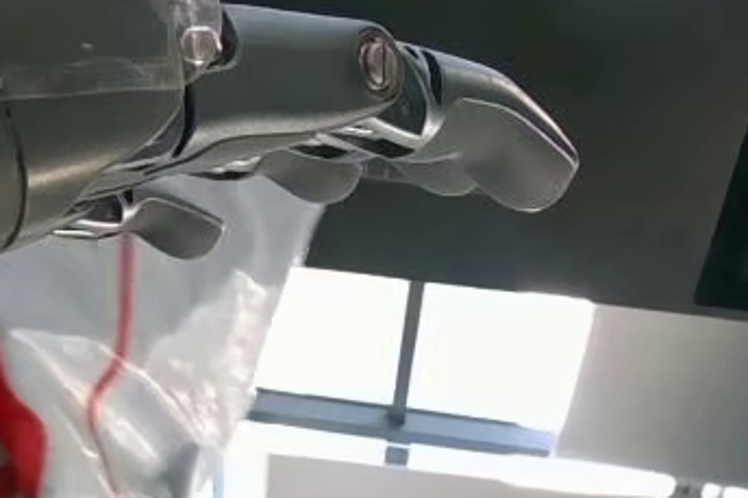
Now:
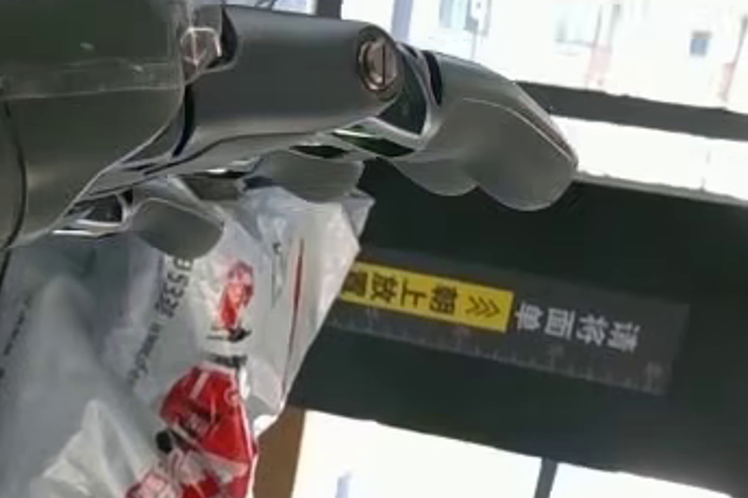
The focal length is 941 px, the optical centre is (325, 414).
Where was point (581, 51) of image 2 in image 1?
out of view
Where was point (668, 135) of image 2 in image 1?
out of view
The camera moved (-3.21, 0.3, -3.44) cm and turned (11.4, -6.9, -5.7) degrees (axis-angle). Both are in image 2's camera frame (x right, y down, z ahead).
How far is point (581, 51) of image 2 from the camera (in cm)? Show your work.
Same point in image 1: out of view, so can't triangulate
Depth ~ 211.6 cm
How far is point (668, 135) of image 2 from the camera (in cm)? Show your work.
Same point in image 1: out of view, so can't triangulate
Depth ~ 211.8 cm
